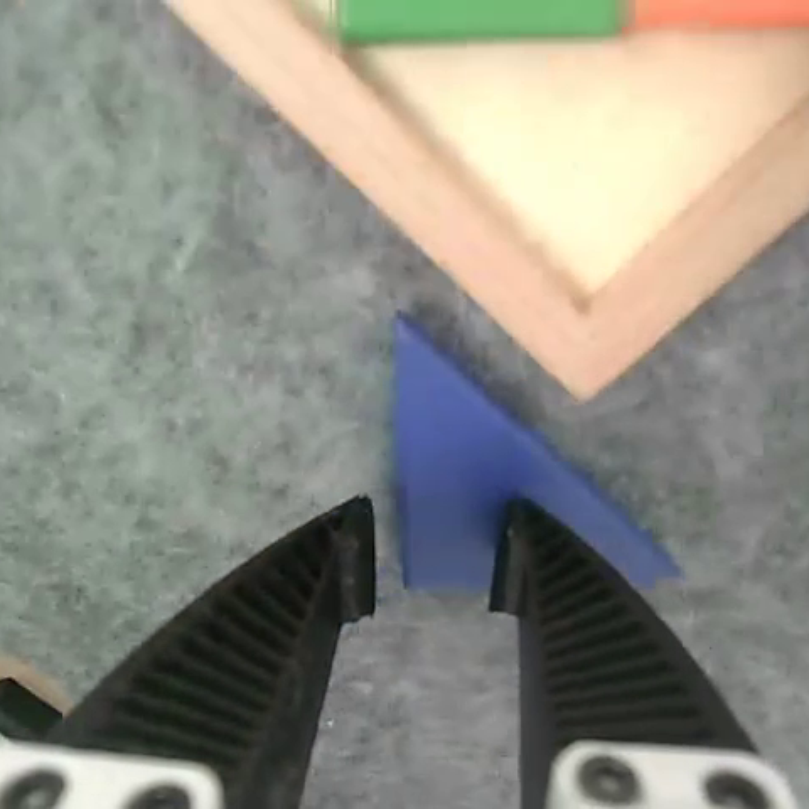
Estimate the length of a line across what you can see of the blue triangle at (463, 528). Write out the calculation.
Physical size: about 3.6 cm
Endpoints: (411, 587), (543, 440)
Size in pixels = sqrt((543 - 411)^2 + (587 - 440)^2) = 198 px
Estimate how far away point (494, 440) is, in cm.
12.4
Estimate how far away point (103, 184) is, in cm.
11.2
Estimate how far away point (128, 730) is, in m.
0.080
